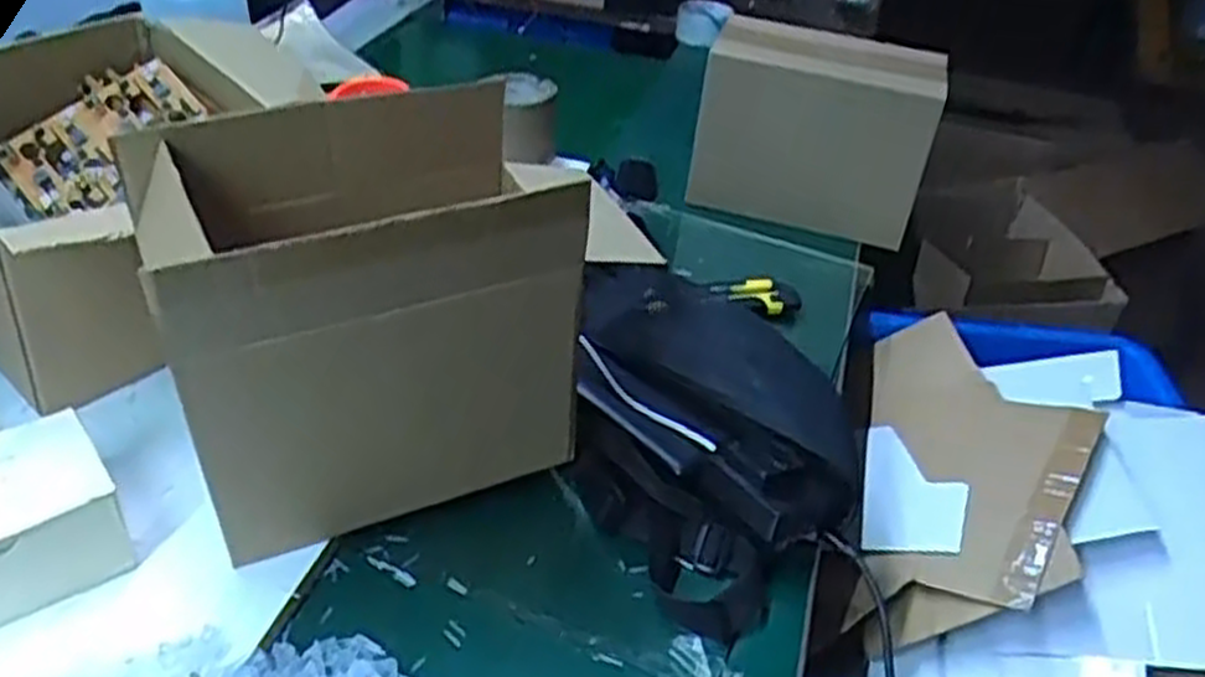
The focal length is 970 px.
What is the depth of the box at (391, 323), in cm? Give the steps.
Edges: (182, 406), (659, 253)
Physical size ≈ 30.3 cm
Size in pixels = √((659 - 182)² + (406 - 253)²) = 501 px
Depth = focal length · physical size / size in pixels = 970 · 30.3 / 501 = 58.7 cm
